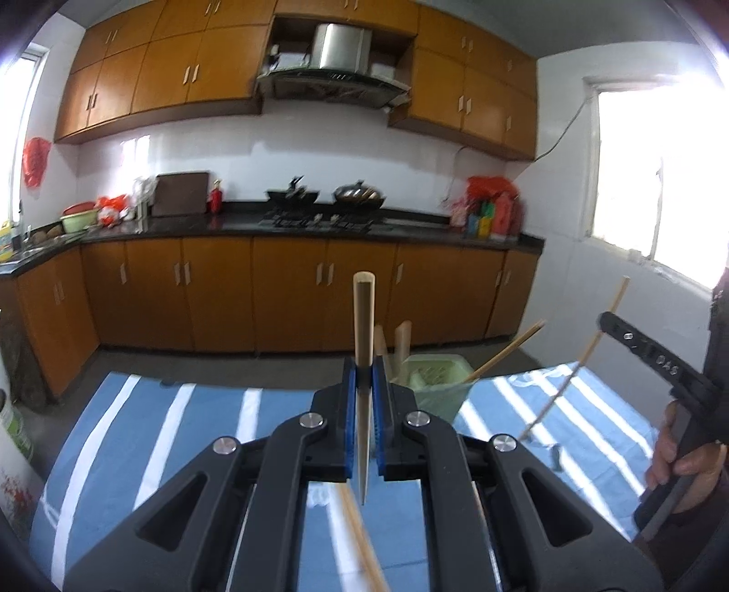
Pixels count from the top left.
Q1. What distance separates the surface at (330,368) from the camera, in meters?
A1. 1.560 meters

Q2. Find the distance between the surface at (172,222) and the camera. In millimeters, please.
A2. 1307 millimeters

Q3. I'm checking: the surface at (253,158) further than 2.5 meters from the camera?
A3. No

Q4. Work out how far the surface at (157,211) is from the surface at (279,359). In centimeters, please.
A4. 130.5 centimeters

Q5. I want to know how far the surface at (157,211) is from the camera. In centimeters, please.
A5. 145.1 centimeters

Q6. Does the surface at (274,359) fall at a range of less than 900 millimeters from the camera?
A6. No

